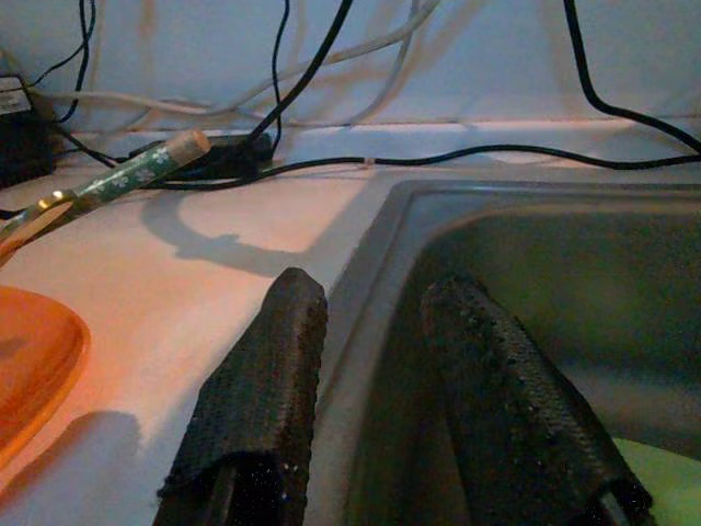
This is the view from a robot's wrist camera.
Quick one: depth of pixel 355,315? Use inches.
8.4 inches

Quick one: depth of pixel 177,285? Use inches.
9.9 inches

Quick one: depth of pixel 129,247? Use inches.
12.1 inches

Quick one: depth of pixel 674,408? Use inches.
13.5 inches

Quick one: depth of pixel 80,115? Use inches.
19.4 inches

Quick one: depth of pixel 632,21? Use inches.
12.7 inches

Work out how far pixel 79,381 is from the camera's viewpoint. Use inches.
7.1 inches

